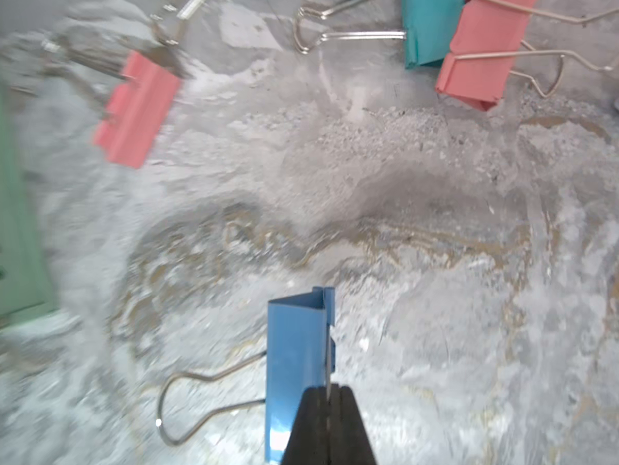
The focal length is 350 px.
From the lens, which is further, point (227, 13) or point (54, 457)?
point (54, 457)

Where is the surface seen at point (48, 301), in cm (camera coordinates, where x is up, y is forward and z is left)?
(-3.4, 20.3, 14.2)

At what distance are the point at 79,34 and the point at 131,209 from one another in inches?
3.71

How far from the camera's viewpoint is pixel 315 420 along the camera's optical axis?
0.08 meters

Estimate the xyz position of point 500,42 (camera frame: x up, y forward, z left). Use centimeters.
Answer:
(6.9, 12.7, -7.5)

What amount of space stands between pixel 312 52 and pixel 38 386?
230 mm

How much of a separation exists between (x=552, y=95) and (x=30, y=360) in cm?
30.5

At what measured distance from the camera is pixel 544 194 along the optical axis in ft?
0.51

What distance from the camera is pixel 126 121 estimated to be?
0.17m

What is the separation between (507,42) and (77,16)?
0.22m

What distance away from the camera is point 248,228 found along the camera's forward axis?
183 mm

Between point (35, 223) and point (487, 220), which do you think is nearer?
point (487, 220)

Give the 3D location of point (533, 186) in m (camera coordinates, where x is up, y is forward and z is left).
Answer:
(0.020, 0.156, -0.106)

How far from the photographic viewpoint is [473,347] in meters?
0.17

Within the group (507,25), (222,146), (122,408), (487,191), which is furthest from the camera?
(122,408)

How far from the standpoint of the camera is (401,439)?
17.7 centimetres

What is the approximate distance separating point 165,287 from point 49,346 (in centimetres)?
7.7

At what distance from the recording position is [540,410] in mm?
163

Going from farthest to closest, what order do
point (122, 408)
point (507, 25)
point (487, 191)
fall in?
point (122, 408) → point (487, 191) → point (507, 25)

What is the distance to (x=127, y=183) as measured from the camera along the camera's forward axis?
0.19 m

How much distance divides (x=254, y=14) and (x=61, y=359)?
0.675 feet

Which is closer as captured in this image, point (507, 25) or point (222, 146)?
point (507, 25)

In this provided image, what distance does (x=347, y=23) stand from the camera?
16.6 centimetres
